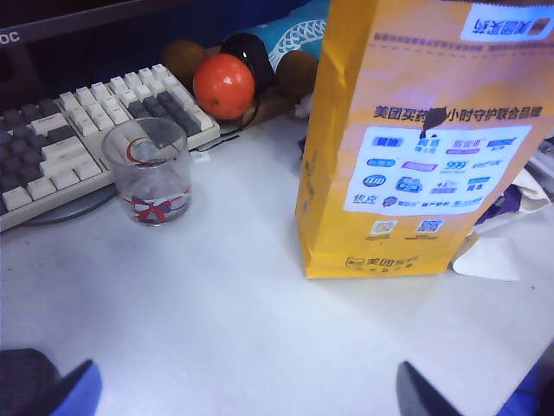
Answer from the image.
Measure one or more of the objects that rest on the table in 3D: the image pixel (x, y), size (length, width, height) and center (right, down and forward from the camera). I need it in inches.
- clear drinking glass: [147, 159], [3.3, 3.1, 3.4], [-5.2, -1.4, 16.6] in

